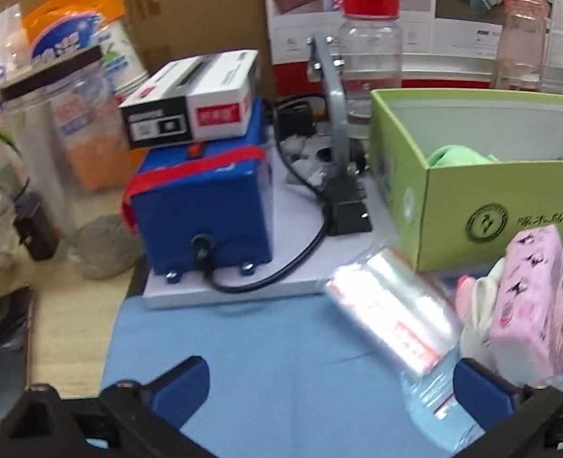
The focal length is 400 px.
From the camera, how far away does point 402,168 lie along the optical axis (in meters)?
0.28

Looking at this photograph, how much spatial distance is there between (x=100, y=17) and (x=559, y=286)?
19.53 inches

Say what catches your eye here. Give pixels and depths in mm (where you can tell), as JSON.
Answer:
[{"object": "clear plastic bag", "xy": [394, 305]}, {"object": "phone", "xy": [0, 359]}, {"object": "green cloth", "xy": [460, 157]}, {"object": "green box", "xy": [554, 209], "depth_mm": 248}, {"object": "pink tissue pack", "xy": [532, 300], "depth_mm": 177}]

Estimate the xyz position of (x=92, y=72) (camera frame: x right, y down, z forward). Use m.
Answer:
(-0.151, -0.124, 0.270)

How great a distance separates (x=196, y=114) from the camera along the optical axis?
29.3 centimetres

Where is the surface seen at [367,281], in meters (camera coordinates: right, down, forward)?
(0.060, 0.037, 0.273)

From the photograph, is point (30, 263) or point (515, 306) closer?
point (515, 306)

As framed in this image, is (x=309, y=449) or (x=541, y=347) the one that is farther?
(x=309, y=449)

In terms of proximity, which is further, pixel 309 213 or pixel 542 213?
pixel 309 213

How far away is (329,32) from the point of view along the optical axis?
43.8 centimetres

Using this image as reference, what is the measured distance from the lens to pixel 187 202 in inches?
10.77

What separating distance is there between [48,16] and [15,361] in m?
0.35

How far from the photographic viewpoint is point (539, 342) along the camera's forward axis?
164 mm

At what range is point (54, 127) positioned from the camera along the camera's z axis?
0.26 metres

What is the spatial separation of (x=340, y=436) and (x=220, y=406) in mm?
77

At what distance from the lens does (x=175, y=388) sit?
0.11 m

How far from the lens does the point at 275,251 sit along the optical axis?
318mm

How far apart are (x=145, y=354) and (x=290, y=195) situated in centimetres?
19.7
